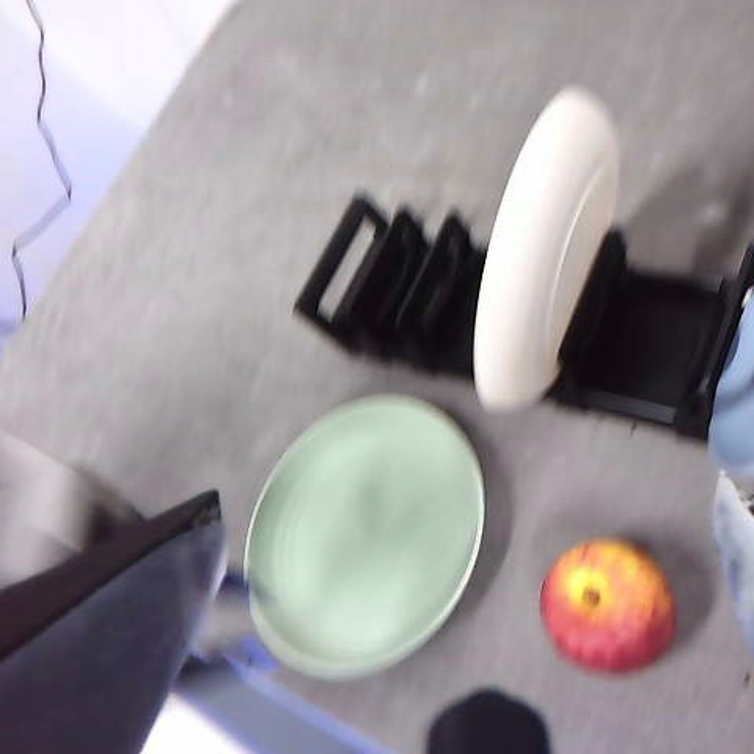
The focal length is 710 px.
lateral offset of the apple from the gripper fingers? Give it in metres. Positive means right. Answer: 0.071
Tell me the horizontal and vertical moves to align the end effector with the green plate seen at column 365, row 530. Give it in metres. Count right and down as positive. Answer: (-0.084, 0.232)
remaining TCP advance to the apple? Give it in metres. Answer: 0.201
